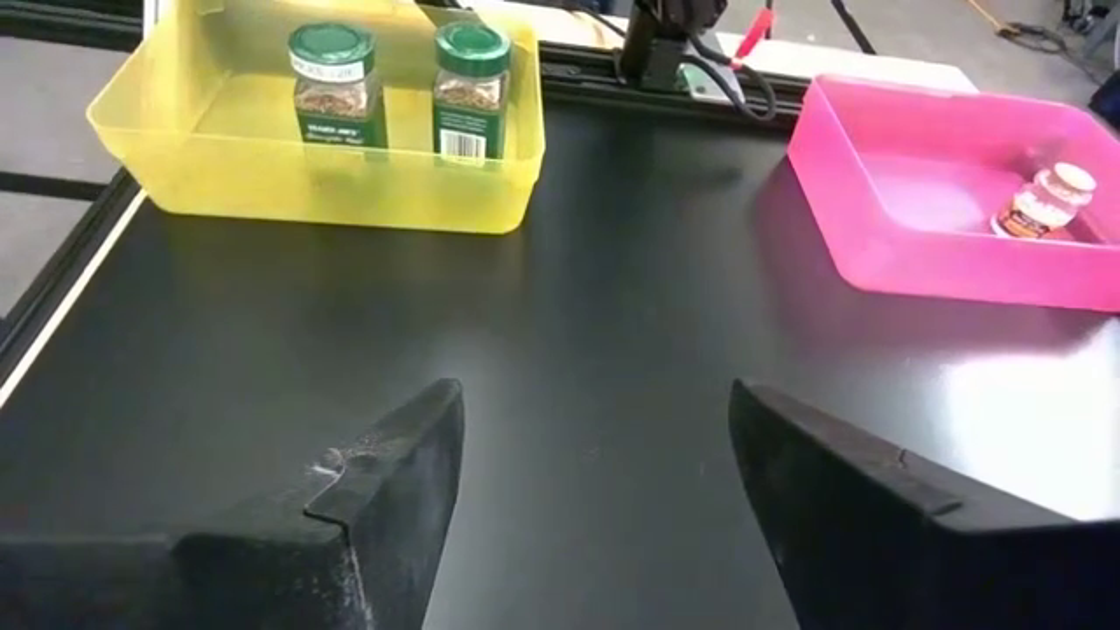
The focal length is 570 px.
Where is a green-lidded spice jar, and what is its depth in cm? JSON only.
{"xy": [473, 46], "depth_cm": 32.5}
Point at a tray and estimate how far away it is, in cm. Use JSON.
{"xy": [916, 158], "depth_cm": 51.9}
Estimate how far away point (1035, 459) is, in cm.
33.5
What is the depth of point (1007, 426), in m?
0.347
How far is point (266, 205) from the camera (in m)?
0.352
